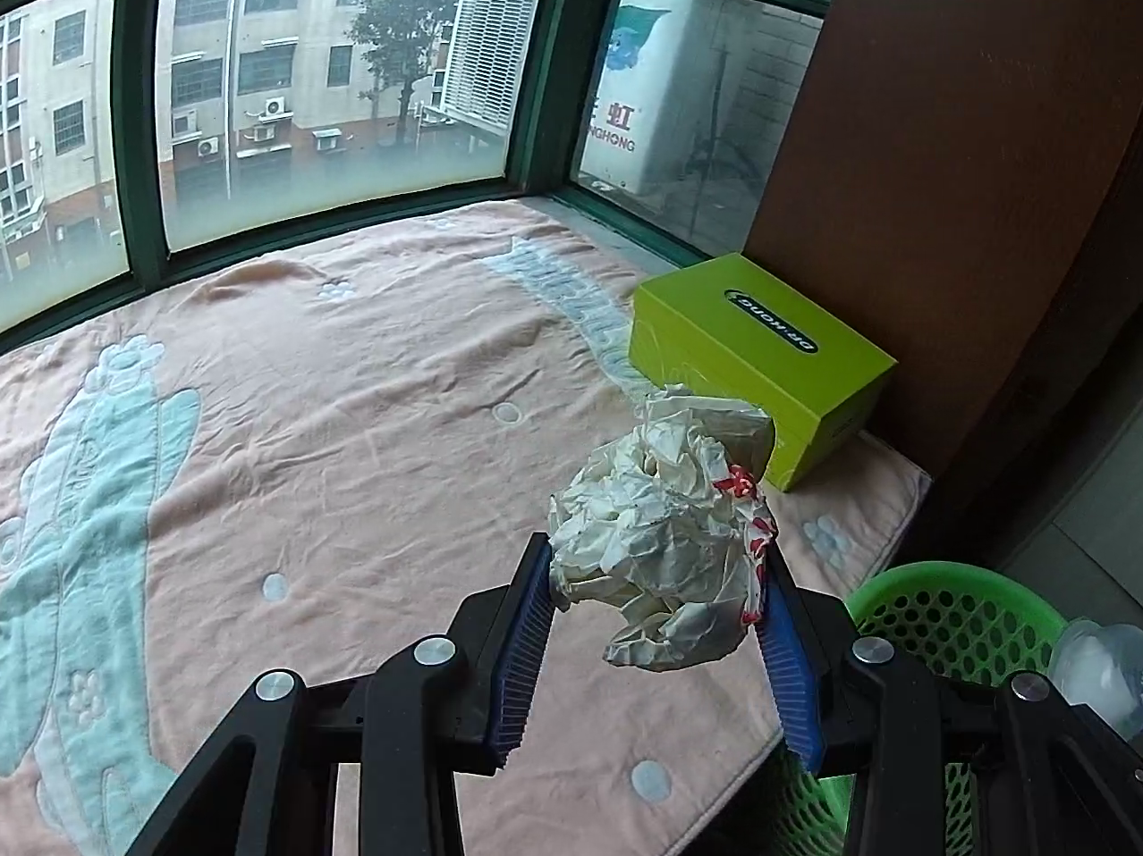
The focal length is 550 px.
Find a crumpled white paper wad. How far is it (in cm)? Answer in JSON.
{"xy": [664, 527], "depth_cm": 9.8}
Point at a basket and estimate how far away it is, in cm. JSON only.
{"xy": [954, 616], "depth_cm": 37.5}
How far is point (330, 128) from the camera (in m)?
0.57
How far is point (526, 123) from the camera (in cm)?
78.3
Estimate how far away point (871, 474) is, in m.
0.48
